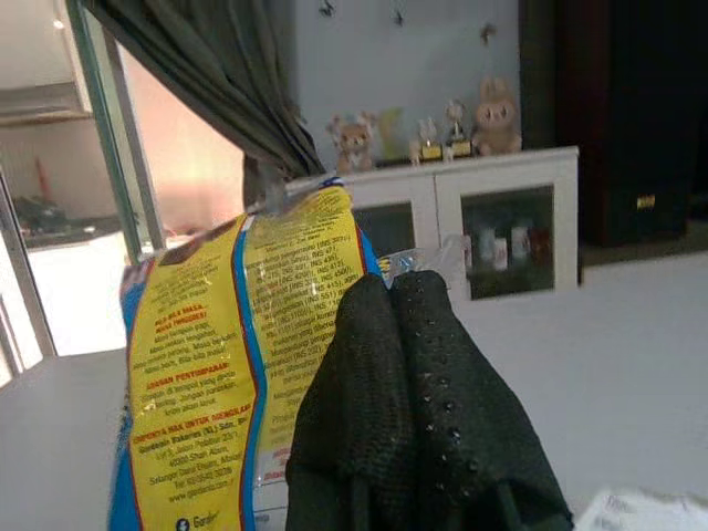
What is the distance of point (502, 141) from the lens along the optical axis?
1.244 metres

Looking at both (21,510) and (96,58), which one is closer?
(21,510)

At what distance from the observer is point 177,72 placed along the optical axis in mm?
1186

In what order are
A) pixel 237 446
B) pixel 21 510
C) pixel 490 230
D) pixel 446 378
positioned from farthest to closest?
pixel 490 230 → pixel 21 510 → pixel 237 446 → pixel 446 378

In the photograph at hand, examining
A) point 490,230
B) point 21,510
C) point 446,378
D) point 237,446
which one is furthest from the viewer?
point 490,230

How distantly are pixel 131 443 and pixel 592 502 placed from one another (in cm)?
26.1

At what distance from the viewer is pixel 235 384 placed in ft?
0.388

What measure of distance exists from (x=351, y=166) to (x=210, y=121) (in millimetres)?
404

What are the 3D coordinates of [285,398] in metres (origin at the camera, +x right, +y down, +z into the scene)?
(-0.018, 0.034, 0.114)

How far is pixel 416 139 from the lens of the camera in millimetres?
1256

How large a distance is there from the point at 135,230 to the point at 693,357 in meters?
1.416

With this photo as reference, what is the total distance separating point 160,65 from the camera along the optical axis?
1.179 meters

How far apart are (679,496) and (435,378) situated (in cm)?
29.7

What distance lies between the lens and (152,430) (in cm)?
11.5

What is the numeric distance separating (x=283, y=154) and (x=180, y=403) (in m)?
1.225

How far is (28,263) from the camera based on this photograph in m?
1.354

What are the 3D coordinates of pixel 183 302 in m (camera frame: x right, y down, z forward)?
(-0.050, 0.011, 0.130)

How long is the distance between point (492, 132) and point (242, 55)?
704 mm

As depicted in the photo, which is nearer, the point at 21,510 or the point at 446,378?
the point at 446,378

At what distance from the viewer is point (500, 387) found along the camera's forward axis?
6.7cm

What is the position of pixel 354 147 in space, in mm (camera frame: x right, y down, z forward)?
(-5, -320, 1224)

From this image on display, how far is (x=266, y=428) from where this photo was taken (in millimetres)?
112

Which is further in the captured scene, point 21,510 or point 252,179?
point 252,179
